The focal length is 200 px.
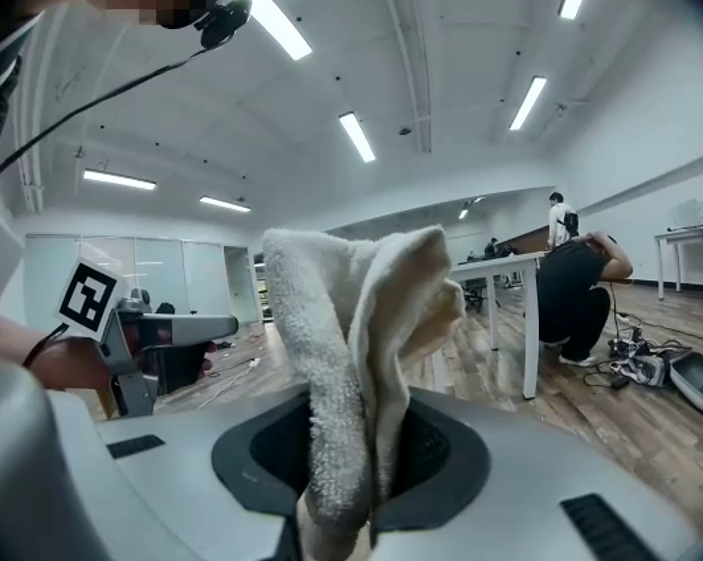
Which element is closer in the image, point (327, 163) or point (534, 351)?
point (534, 351)

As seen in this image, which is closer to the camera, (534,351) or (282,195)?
(534,351)

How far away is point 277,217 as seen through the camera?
5340mm

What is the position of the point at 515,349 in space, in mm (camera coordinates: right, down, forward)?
(1325, 556, 1294)

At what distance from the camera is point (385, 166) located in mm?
4239

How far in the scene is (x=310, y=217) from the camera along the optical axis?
499.7cm

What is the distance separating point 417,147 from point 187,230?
5.540 m

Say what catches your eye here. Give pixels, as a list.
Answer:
- cloth (356,343)

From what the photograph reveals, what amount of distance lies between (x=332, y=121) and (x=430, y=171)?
7.574ft

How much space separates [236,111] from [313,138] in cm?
148.6

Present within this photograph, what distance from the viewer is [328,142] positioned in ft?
11.689

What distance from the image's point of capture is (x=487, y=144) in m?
3.416

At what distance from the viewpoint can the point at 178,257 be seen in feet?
11.565

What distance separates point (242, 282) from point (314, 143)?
418.0 centimetres

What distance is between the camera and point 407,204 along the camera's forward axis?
164.12 inches

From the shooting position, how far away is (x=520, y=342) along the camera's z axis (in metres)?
1.392

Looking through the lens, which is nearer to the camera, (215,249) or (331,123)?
(331,123)

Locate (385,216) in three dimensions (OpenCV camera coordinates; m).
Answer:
(0.792, -1.482, 4.456)
